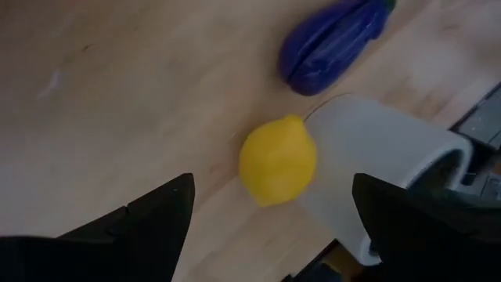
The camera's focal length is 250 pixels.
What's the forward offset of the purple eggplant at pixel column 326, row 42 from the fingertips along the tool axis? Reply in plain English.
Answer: Measured along the approach axis, the fingertips are short of the purple eggplant at pixel column 326, row 42 by 29 millimeters.
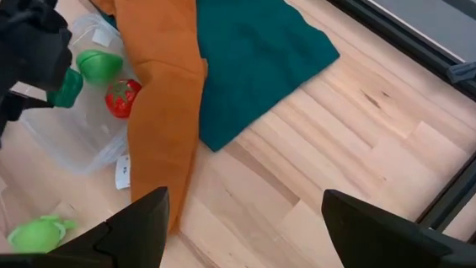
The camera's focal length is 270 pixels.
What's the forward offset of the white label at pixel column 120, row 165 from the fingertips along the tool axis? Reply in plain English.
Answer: Measured along the approach axis, the fingertips are short of the white label at pixel column 120, row 165 by 257 millimeters.
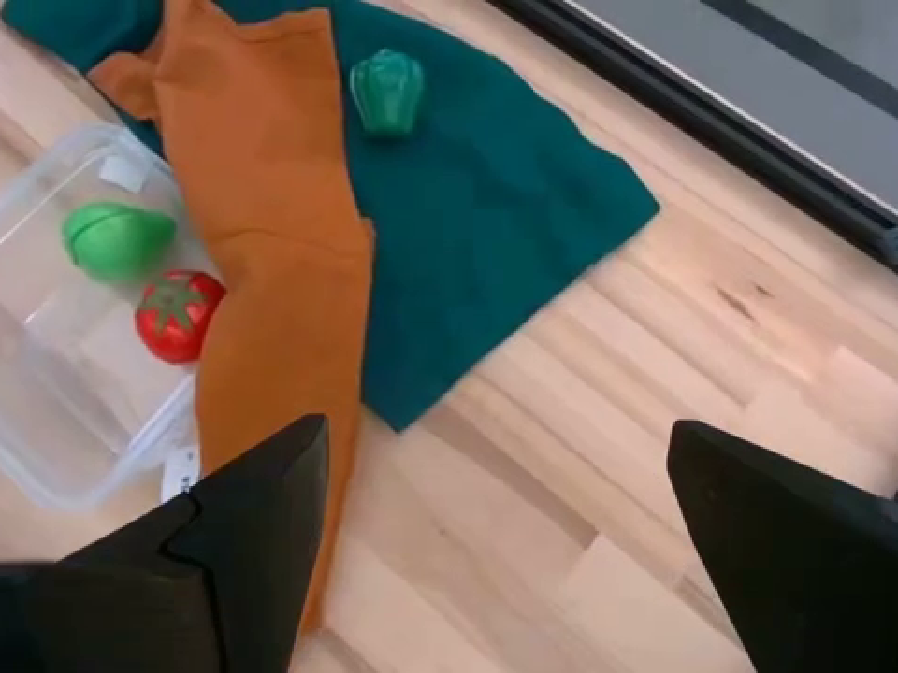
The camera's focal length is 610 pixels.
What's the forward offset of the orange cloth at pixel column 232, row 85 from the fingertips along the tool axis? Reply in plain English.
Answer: Measured along the approach axis, the fingertips are short of the orange cloth at pixel column 232, row 85 by 332 millimeters.
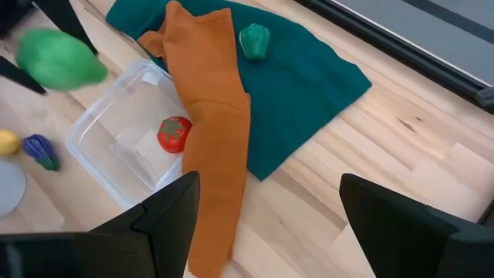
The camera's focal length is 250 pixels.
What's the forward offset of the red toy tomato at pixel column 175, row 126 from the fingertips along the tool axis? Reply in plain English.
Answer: Measured along the approach axis, the fingertips are short of the red toy tomato at pixel column 175, row 126 by 241 millimeters.
